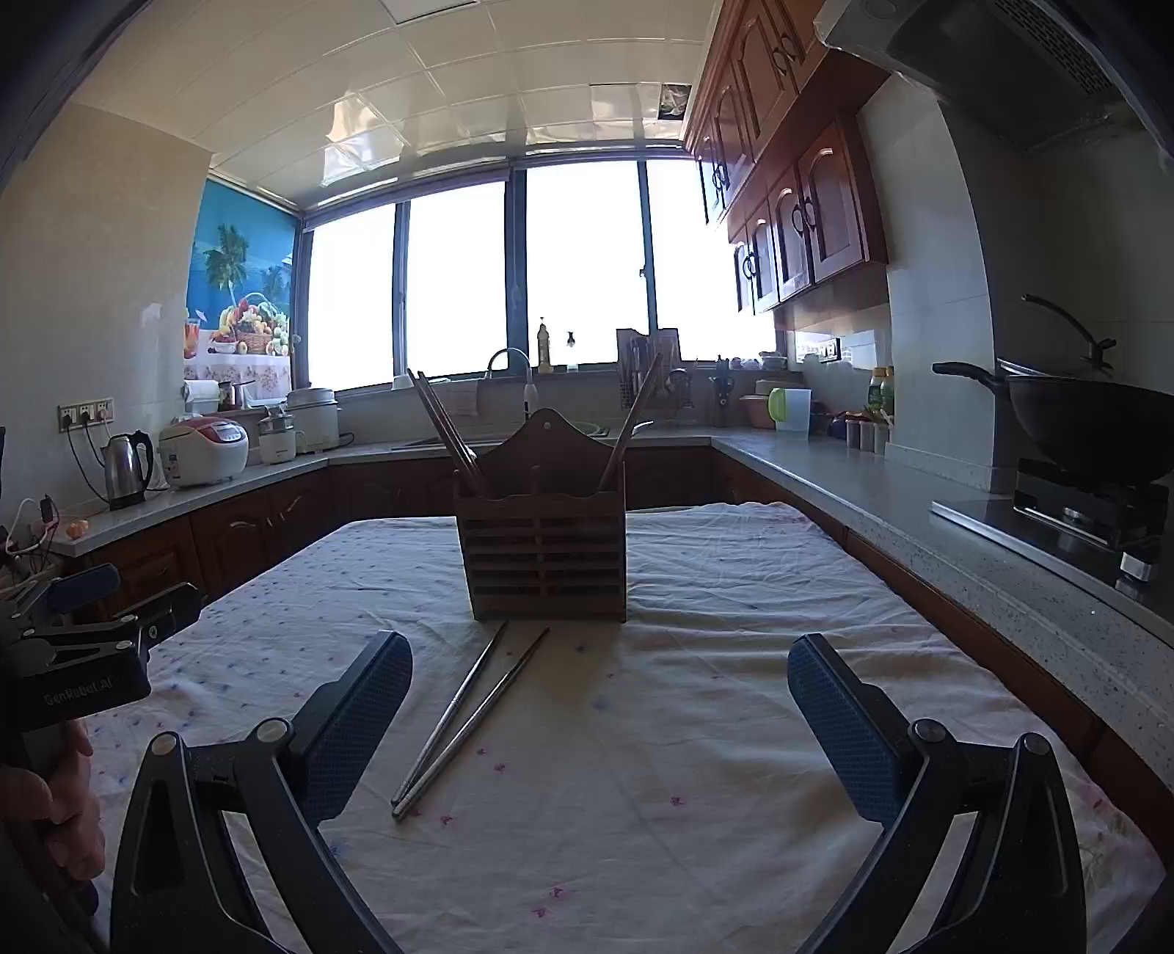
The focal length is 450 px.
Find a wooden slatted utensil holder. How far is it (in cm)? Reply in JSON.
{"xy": [541, 536], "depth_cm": 35.5}
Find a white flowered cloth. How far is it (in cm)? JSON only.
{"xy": [734, 587], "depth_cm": 41.1}
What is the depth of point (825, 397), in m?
1.55
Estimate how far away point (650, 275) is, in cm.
187.9
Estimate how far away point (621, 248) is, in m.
1.86
